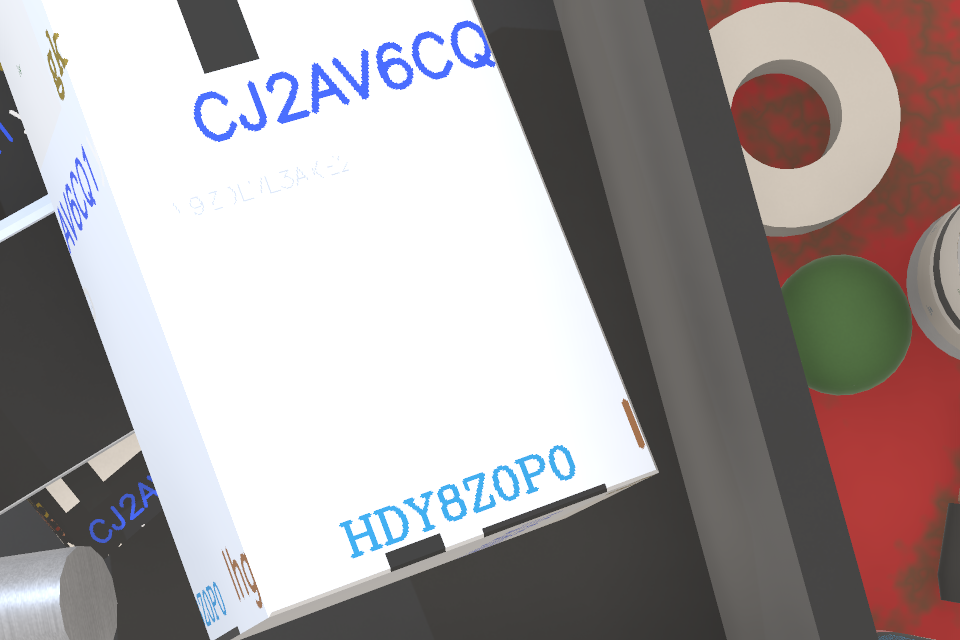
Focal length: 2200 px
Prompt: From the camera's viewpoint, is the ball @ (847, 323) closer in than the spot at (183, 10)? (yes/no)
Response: no

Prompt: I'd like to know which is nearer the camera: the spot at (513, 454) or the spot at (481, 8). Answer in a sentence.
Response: Pretty sure it's the spot at (513, 454).

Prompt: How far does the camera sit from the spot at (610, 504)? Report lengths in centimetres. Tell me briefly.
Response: Roughly 63.4cm.

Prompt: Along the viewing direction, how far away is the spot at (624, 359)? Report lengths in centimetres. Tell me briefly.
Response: About 63.8cm from the camera.

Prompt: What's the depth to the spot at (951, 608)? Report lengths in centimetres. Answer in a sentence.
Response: Its depth is about 63.6cm.

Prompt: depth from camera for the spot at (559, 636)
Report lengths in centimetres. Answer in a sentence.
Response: I'd estimate 63.0cm.

